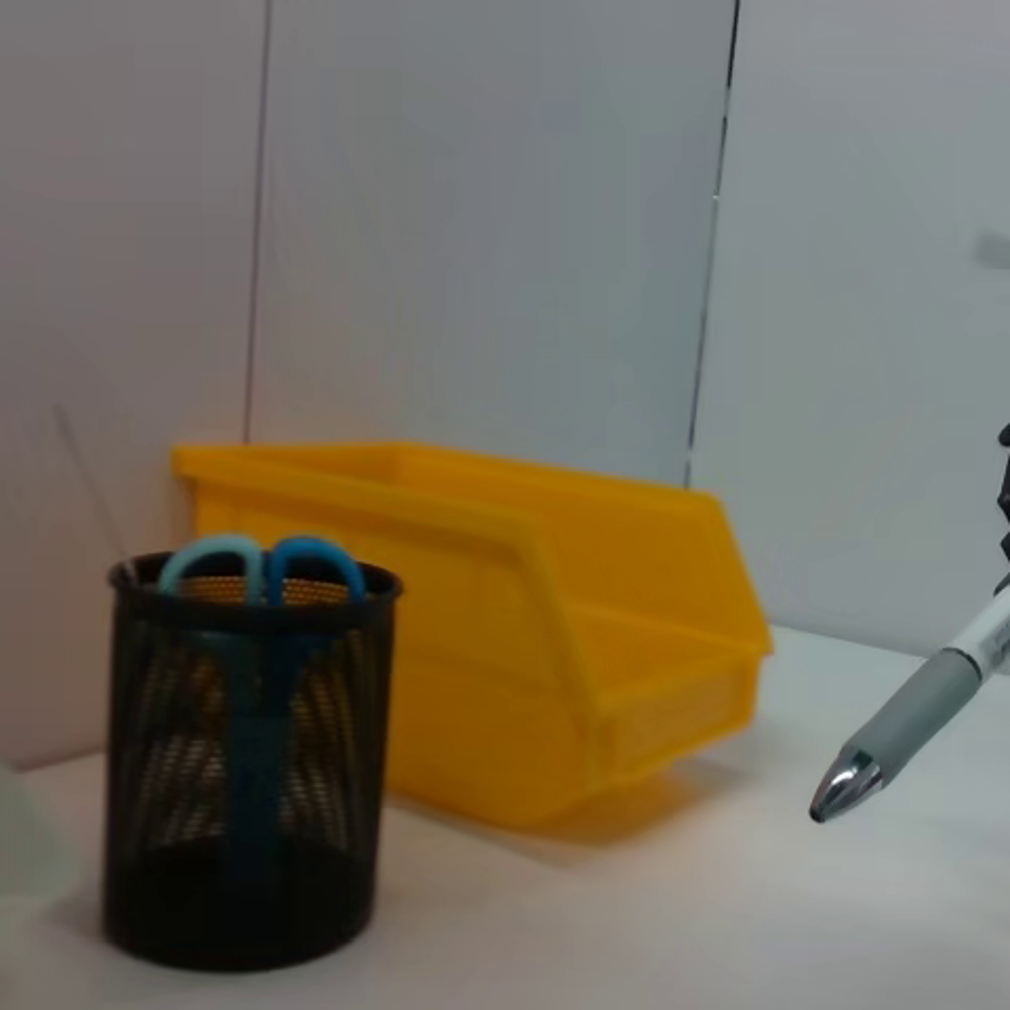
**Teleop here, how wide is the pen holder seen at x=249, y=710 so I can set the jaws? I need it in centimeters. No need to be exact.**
8 centimeters

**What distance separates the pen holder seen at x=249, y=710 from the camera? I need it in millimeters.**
351 millimeters

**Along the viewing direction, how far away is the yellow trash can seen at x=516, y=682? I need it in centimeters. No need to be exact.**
46 centimeters

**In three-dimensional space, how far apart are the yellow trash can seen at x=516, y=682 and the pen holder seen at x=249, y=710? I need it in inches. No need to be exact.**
5 inches

